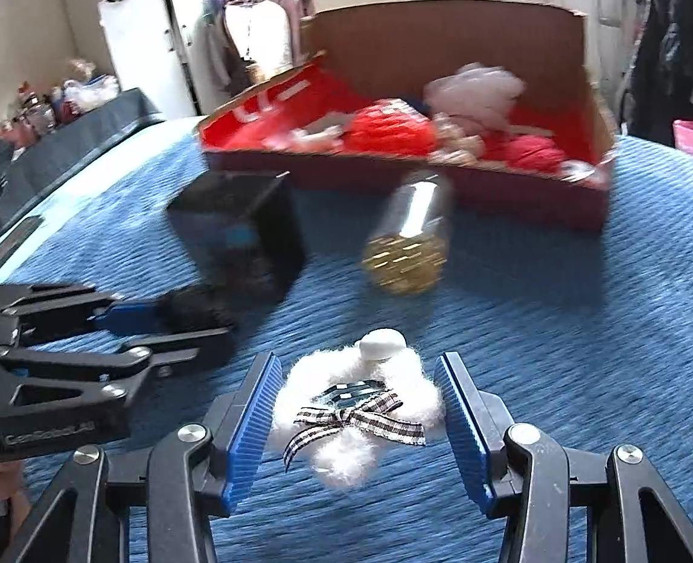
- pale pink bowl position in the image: not in this picture
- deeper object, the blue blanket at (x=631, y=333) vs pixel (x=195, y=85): pixel (x=195, y=85)
